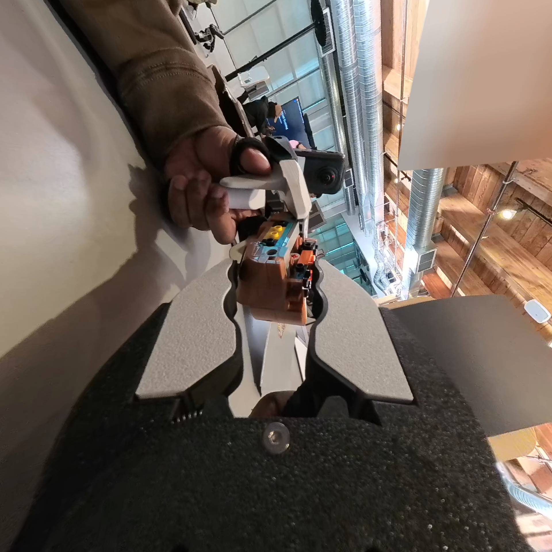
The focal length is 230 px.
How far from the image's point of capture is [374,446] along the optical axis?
49 millimetres

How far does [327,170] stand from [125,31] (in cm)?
21.6

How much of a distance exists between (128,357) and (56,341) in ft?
0.212

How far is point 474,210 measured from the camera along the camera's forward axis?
3.546 metres

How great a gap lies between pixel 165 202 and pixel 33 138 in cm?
10.3

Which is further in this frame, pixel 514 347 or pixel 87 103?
pixel 514 347

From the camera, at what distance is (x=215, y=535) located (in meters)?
0.038

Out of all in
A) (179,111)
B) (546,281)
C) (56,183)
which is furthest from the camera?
(546,281)

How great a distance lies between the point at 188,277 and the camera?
22.4 cm

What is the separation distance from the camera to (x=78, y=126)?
16.5 cm

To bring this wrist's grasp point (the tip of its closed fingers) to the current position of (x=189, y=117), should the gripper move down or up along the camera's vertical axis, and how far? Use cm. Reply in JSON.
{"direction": "up", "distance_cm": 14.3}

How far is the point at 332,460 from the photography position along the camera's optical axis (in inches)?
1.84

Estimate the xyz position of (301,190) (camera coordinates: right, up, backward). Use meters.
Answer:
(0.016, 0.055, -0.150)

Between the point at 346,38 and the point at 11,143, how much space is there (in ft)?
19.093

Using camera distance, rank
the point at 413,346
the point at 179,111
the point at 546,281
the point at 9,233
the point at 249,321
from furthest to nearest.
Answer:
the point at 546,281, the point at 249,321, the point at 179,111, the point at 9,233, the point at 413,346

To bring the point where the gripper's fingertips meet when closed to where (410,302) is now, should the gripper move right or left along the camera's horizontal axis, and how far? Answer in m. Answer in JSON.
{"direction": "right", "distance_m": 0.354}

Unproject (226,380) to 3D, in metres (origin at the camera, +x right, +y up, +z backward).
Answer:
(-0.015, -0.032, -0.071)

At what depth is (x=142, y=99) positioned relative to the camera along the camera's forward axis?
0.213m

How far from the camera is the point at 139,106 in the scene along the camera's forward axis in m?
0.216

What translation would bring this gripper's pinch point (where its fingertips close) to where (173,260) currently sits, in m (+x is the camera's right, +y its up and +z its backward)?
(-0.093, 0.005, -0.066)

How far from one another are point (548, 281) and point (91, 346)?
4.245 m

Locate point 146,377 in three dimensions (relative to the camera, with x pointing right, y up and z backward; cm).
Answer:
(-3.6, -2.9, -6.5)

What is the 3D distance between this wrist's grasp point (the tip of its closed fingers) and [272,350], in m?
0.191

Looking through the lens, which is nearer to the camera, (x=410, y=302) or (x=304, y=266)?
(x=304, y=266)

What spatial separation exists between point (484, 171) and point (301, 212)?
434.7cm

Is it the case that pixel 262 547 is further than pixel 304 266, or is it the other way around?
pixel 304 266

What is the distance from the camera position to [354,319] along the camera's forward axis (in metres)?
0.087
